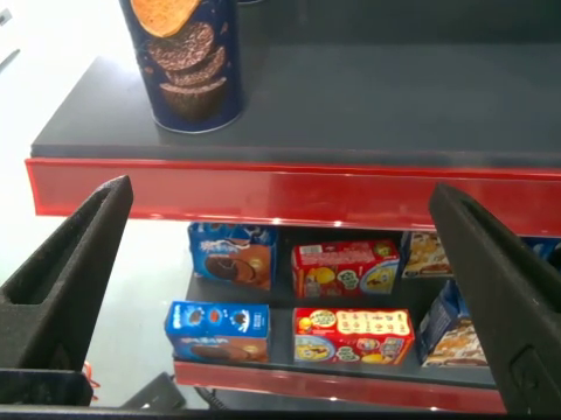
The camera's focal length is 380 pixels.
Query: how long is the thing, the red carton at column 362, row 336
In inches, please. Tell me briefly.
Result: around 5.8 inches
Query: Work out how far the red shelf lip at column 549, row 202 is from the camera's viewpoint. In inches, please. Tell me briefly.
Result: I'd estimate 8.6 inches.
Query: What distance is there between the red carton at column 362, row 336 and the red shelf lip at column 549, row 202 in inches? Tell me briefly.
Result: Roughly 12.0 inches in a straight line.
